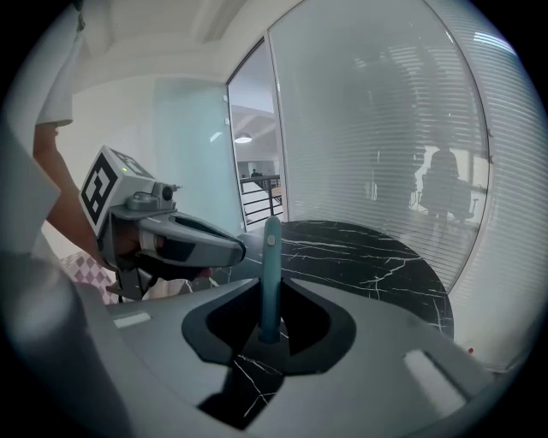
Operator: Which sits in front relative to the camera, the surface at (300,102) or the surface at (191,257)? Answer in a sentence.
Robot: Looking at the surface at (300,102) and the surface at (191,257), what sits nearer the lens is the surface at (191,257).
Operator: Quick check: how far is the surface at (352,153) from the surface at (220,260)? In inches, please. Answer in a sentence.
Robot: The real-world distance between the surface at (352,153) and the surface at (220,260) is approximately 28.3 inches.
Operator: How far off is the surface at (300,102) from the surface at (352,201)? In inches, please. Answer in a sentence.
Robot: The distance separating the surface at (352,201) and the surface at (300,102) is roughly 27.3 inches.
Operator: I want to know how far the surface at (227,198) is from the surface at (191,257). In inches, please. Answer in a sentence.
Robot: A straight line from the surface at (227,198) to the surface at (191,257) would be 66.1 inches long.
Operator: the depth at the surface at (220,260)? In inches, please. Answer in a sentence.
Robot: The camera's distance to the surface at (220,260) comes out to 4.6 inches.
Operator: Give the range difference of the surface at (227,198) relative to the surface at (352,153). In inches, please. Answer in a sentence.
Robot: The additional distance from the camera to the surface at (227,198), beyond the surface at (352,153), is 44.0 inches.
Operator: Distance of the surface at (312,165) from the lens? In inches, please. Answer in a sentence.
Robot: From the lens, the surface at (312,165) is about 29.6 inches away.
